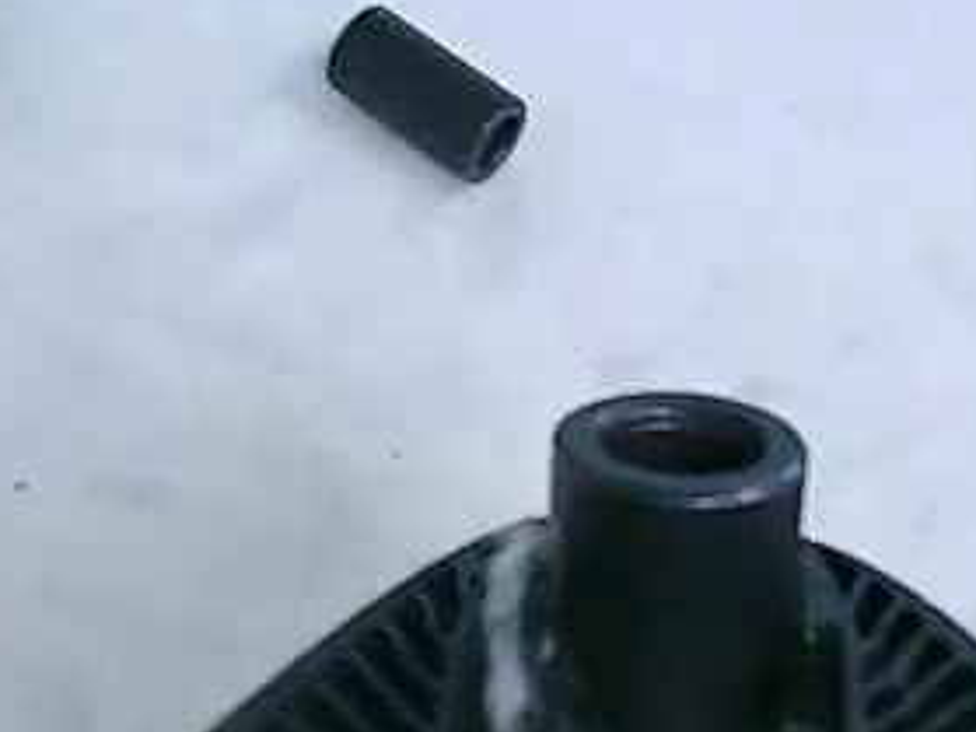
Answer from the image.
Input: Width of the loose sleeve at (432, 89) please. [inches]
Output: Something like 0.7 inches.
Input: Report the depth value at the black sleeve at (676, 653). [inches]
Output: 4.7 inches.
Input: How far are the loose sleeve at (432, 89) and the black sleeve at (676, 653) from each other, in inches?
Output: 7.2 inches
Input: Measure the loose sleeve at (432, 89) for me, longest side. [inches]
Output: Around 1.5 inches, longest side.
